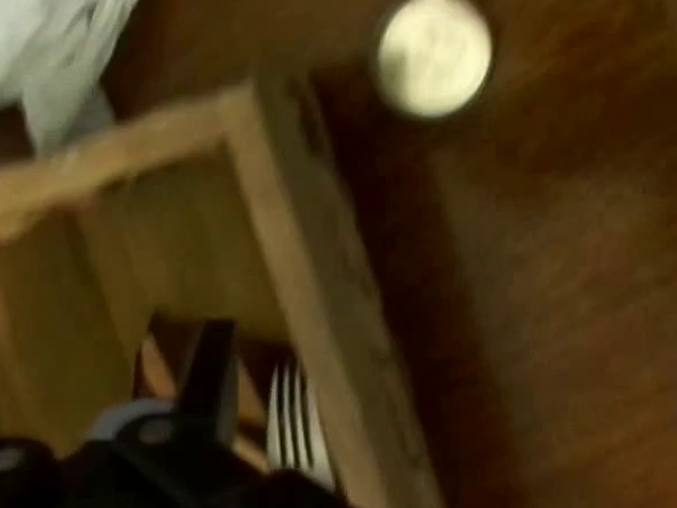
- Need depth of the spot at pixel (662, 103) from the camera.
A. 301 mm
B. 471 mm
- A. 301 mm
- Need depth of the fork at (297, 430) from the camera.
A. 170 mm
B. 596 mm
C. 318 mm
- C. 318 mm
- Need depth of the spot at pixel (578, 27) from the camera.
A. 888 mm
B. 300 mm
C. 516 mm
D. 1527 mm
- B. 300 mm
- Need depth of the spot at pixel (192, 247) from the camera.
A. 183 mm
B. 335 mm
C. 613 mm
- B. 335 mm
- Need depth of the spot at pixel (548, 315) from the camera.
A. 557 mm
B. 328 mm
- B. 328 mm
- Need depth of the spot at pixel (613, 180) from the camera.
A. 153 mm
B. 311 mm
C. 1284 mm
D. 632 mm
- B. 311 mm
